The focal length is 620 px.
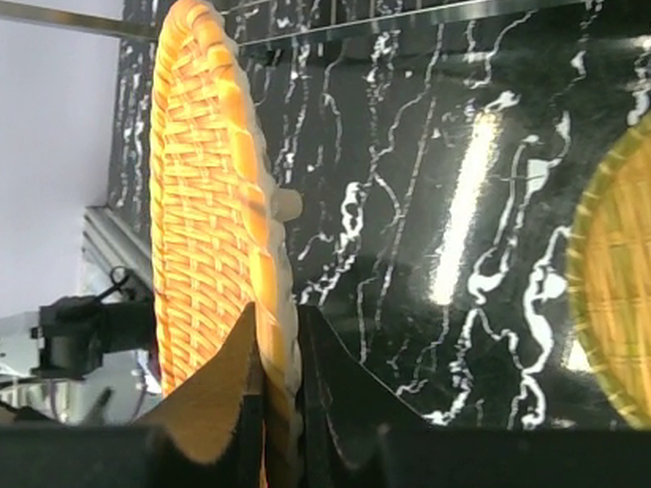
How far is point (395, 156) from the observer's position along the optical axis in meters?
0.439

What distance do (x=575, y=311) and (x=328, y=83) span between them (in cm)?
26.9

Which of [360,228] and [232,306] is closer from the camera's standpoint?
[232,306]

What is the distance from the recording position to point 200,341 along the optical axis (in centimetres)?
23.5

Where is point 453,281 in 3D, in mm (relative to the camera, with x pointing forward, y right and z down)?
(404, 82, 24)

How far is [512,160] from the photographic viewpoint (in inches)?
14.35

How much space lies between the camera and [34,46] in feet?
2.806

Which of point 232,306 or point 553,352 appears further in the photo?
point 553,352

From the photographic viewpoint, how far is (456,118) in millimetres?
394

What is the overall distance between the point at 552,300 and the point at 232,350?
27.9 cm

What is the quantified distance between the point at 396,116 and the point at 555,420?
219 mm

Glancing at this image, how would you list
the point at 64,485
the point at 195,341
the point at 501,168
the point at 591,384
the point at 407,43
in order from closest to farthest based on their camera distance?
the point at 64,485 < the point at 195,341 < the point at 591,384 < the point at 501,168 < the point at 407,43

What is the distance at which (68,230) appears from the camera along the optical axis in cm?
99.7

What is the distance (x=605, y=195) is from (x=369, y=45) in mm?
219

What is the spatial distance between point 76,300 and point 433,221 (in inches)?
18.71

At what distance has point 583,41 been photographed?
1.072ft

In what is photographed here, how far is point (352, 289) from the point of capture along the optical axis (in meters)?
0.484

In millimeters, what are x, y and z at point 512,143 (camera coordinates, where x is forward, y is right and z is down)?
(364, 108, -58)

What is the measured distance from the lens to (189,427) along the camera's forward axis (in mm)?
77

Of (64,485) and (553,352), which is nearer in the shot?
(64,485)

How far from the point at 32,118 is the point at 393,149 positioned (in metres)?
0.673

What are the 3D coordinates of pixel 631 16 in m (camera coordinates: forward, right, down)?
(0.307, 0.149, -0.111)

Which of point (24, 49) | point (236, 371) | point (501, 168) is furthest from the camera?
point (24, 49)
